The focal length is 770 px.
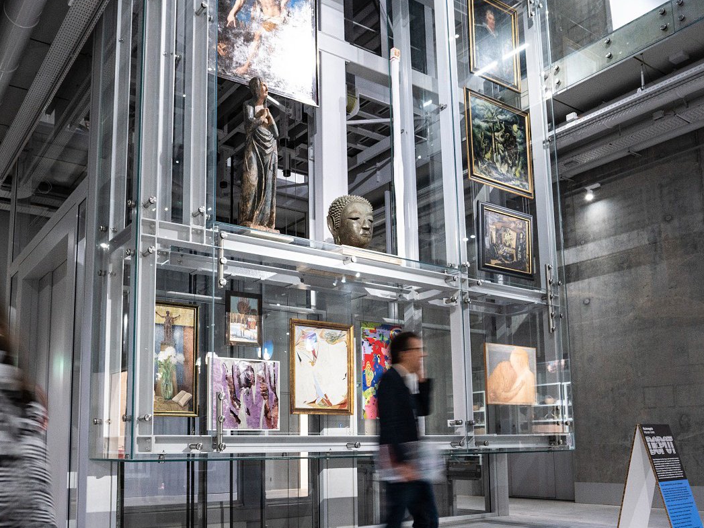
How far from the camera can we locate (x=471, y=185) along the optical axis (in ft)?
22.5

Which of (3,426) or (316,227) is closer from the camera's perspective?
(3,426)

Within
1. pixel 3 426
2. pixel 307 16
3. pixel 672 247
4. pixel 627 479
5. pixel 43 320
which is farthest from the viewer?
pixel 672 247

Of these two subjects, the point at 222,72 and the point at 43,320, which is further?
the point at 43,320

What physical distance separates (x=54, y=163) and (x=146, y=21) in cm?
355

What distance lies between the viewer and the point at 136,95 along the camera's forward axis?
17.1 ft

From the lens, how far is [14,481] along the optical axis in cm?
137

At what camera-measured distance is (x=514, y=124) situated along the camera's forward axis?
7.37m

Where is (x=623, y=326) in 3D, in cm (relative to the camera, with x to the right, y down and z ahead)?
(391, 91, 1147)

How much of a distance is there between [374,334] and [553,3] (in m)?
7.29

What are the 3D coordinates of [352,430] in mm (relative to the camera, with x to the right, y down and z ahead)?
(-1, 1233, 5721)

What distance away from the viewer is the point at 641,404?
1109cm

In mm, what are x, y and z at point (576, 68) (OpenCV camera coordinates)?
(2892, -2534, 10281)

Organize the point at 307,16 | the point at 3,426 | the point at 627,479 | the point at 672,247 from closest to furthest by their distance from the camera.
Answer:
the point at 3,426 → the point at 627,479 → the point at 307,16 → the point at 672,247

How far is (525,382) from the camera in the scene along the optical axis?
6688 mm

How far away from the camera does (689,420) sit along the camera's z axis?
10.5 m

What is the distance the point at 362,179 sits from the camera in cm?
751

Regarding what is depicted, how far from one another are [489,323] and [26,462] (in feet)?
18.1

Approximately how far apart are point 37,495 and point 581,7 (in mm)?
10515

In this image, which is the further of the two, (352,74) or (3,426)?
(352,74)

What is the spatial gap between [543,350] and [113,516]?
389cm

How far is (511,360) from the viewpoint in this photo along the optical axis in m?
6.67

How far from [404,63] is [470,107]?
2.40 ft
